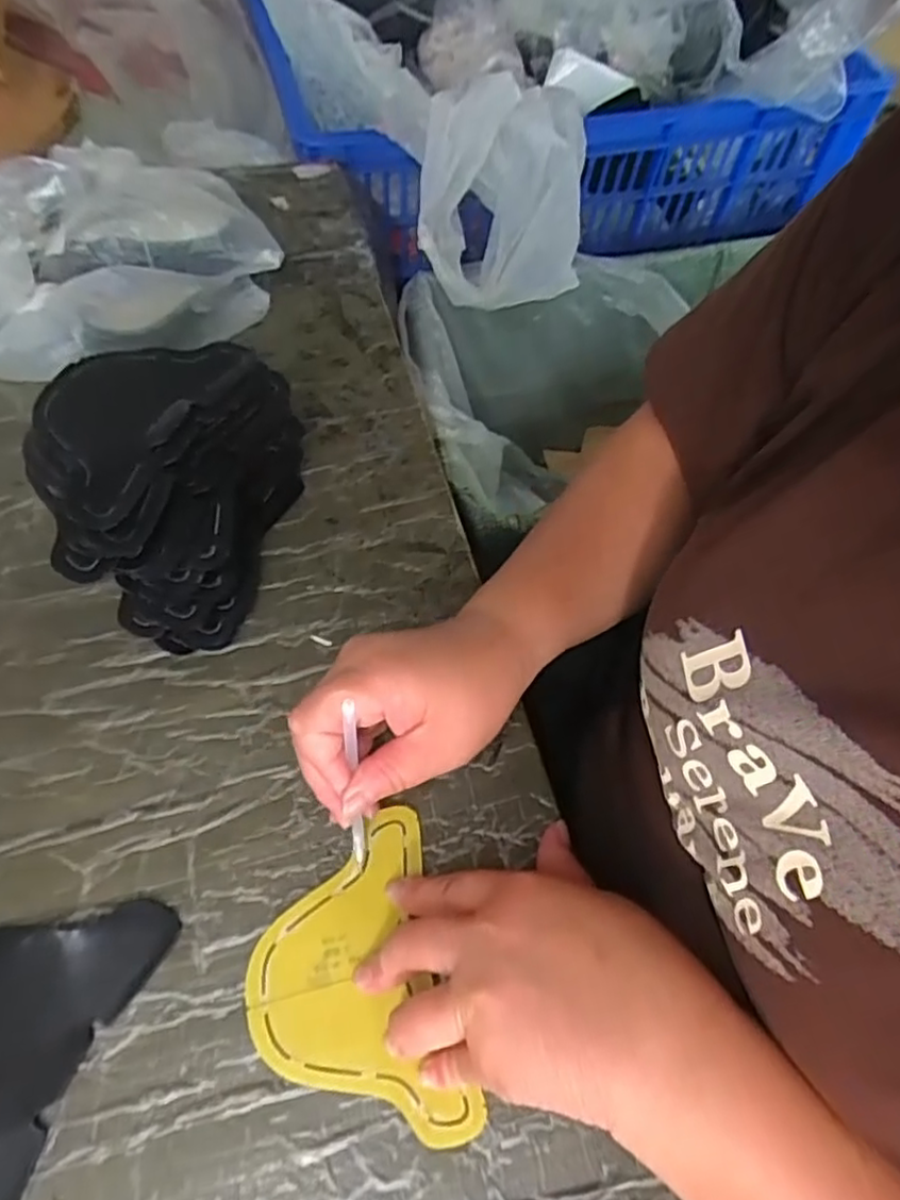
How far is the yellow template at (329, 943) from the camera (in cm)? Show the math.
Edge pixels: (377, 812), (457, 1148)
True size: about 16.1 cm
Apparent size = sqrt((457 - 377)^2 + (1148 - 812)^2) = 345 px
Focal length: about 700 px
Distance = focal length * true size / apparent size = 700 * 16.1 / 345 = 32.7 cm
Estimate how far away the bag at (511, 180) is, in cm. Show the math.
Edge pixels: (501, 71), (501, 308)
True size: about 22.1 cm
Apparent size = 308 - 71 = 237 px
Distance = focal length * true size / apparent size = 700 * 22.1 / 237 = 65.3 cm
